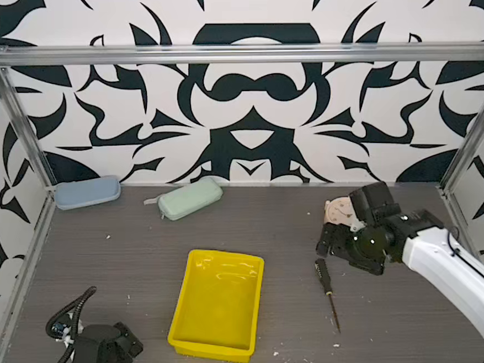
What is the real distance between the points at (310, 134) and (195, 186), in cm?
35.5
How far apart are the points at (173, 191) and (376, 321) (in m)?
0.628
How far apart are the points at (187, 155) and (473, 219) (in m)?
0.824
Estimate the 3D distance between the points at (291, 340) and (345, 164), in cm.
56.9
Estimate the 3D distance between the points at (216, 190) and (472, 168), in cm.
72.0
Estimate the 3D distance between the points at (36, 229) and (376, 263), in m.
0.938
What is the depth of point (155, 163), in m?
1.224
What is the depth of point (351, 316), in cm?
96.7
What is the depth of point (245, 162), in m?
1.222
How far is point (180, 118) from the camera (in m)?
1.108
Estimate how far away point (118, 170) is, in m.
1.239
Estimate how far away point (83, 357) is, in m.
0.604
